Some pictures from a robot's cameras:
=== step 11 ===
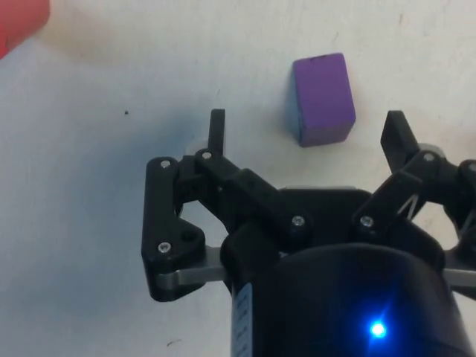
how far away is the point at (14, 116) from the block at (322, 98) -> about 183 mm
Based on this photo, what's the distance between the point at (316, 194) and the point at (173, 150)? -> about 157 mm
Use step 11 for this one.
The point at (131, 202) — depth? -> about 313 mm
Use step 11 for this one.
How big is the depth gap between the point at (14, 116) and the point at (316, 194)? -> about 123 mm
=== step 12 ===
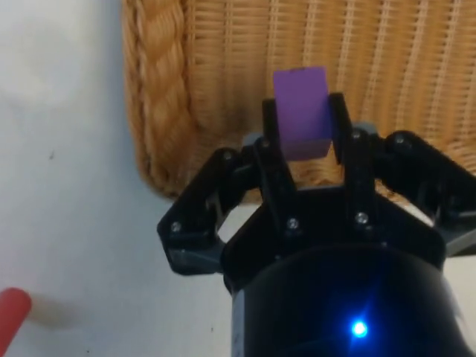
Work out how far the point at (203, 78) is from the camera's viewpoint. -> about 310 mm
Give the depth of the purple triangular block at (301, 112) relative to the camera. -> about 207 mm
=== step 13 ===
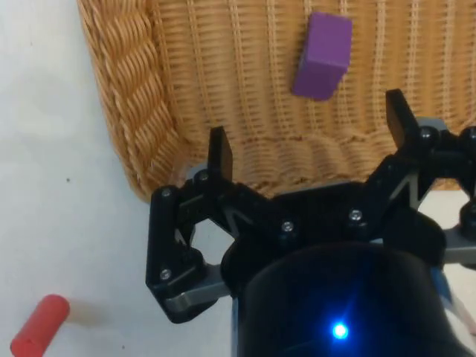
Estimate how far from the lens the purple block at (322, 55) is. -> about 301 mm
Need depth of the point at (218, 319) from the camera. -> about 435 mm
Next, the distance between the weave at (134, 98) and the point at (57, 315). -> about 229 mm
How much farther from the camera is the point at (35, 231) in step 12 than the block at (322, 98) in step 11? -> 107 mm
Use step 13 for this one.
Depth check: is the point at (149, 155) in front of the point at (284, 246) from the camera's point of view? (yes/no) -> no
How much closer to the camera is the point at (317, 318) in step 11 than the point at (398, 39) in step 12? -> 205 mm
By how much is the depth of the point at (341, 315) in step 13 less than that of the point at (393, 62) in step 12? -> 210 mm
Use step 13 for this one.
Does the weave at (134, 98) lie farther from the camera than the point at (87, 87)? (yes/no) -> no
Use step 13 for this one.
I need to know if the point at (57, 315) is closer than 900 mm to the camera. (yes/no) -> yes
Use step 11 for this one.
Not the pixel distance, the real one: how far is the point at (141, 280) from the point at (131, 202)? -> about 75 mm
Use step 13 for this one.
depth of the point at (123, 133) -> about 300 mm
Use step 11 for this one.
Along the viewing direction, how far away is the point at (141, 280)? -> about 355 mm
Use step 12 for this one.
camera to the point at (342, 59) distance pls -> about 313 mm
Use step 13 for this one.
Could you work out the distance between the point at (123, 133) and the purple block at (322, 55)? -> about 142 mm
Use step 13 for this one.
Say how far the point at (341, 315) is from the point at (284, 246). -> about 33 mm
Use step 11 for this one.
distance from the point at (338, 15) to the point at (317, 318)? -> about 190 mm
